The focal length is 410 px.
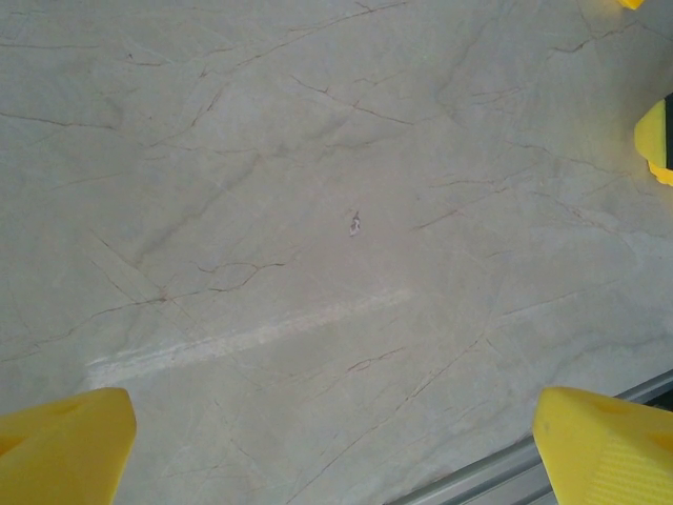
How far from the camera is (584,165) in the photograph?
9.41 inches

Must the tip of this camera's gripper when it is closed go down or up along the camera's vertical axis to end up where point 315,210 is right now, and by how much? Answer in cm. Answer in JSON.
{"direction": "up", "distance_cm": 5.4}

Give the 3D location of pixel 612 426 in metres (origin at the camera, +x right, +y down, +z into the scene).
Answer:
(0.048, 0.030, 0.070)

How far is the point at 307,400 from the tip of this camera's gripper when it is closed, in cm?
11.6

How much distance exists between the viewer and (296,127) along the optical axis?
17.2cm

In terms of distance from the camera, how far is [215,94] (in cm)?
15.8

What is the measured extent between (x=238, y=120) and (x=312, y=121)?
0.103 feet

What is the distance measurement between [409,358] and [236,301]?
9.9 cm

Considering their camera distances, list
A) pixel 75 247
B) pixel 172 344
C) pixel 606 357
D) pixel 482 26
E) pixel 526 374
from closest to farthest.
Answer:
pixel 75 247 → pixel 172 344 → pixel 482 26 → pixel 526 374 → pixel 606 357

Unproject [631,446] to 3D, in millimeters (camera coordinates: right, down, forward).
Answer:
(47, 30, 64)

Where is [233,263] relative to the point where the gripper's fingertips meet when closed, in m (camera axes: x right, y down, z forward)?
(-0.041, -0.031, 0.082)

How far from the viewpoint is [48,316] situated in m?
0.15

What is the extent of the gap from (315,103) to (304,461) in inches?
6.78

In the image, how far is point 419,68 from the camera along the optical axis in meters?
0.19

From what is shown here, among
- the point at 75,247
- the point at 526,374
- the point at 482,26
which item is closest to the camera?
the point at 75,247

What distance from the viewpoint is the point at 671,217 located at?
0.920 ft

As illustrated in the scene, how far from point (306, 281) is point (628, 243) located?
223 millimetres

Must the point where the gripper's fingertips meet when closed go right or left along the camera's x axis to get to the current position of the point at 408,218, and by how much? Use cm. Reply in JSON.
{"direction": "right", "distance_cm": 3.7}

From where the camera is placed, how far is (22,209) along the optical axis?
0.14m

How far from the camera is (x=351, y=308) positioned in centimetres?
20.1

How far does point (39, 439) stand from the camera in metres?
0.07

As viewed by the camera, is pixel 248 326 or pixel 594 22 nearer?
pixel 248 326

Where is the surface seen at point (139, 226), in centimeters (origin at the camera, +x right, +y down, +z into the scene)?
(-7.3, -1.0, 15.8)

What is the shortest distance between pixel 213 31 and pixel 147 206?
71mm
